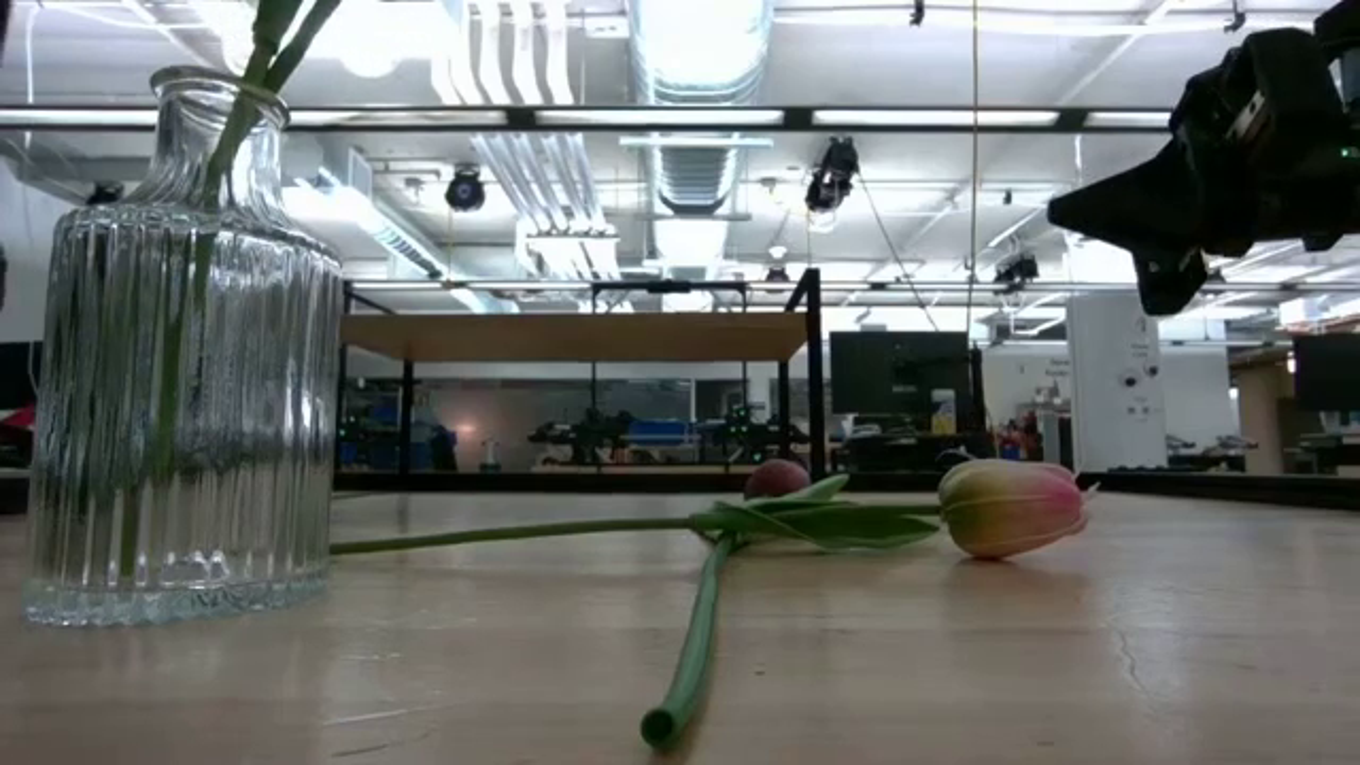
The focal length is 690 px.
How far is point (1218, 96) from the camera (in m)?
0.403
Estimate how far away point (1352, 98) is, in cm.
38.6
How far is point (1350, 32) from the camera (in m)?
0.386
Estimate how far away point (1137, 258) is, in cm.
48.6
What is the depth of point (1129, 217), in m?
0.394
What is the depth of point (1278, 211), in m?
0.366
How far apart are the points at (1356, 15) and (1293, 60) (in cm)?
12.2
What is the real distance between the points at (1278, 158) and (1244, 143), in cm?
3.3
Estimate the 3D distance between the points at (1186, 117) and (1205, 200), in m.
0.107
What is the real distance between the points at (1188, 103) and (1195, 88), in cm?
1.1
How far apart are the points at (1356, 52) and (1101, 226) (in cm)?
15.4
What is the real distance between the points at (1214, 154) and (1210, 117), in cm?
6.4
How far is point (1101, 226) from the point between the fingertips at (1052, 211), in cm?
2.8
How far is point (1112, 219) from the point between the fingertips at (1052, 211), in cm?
3.3
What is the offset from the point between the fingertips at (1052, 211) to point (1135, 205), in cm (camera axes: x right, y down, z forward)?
3.1, 0.4, -3.0
